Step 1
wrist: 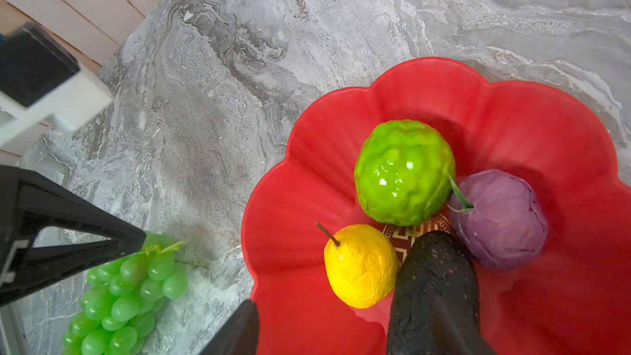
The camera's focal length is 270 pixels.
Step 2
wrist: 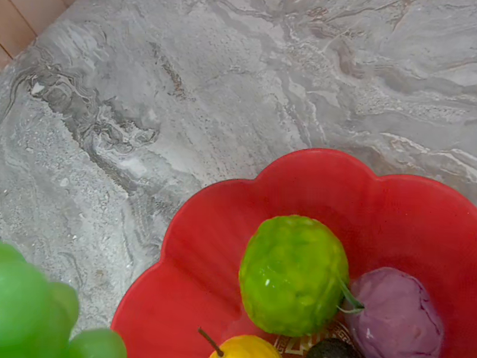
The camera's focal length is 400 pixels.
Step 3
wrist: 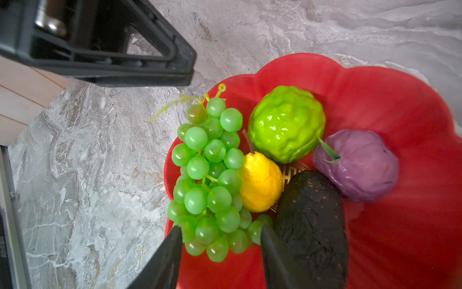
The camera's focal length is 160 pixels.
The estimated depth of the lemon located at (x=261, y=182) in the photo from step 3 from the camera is 5.4 inches.
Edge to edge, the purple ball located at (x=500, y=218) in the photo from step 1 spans 1.9 inches.
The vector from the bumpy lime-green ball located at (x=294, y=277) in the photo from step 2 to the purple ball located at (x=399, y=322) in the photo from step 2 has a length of 2.4 inches.
